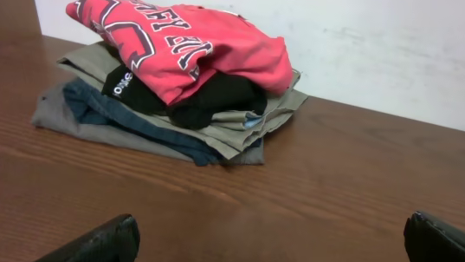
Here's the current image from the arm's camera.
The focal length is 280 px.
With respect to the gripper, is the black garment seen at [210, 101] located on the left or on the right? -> left
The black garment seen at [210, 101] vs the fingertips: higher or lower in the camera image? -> higher
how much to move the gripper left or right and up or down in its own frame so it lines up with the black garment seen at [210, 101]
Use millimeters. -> left by 76 millimeters, then down by 51 millimeters
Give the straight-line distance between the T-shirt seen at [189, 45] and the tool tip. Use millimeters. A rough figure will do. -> around 271 millimeters
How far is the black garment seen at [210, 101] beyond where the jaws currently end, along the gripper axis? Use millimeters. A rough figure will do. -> around 253 millimeters
